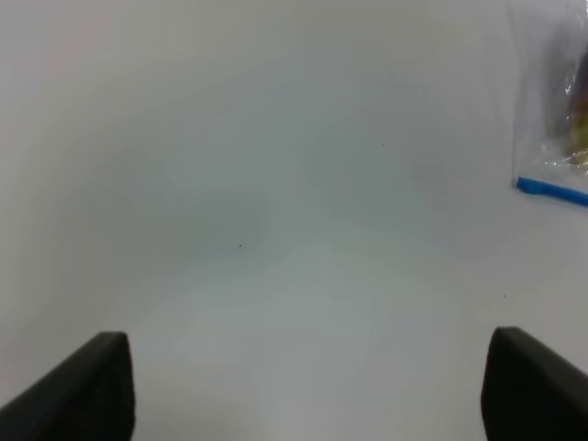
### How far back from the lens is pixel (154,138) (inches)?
Its depth is about 17.9 inches.

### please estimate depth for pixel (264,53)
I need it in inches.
Close to 20.3 inches.

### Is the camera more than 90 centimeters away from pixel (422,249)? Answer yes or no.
no

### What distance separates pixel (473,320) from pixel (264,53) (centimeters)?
Around 28.5 centimeters.

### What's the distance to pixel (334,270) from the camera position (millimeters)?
It's 402 millimeters away.

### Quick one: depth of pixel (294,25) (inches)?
That's 21.3 inches.

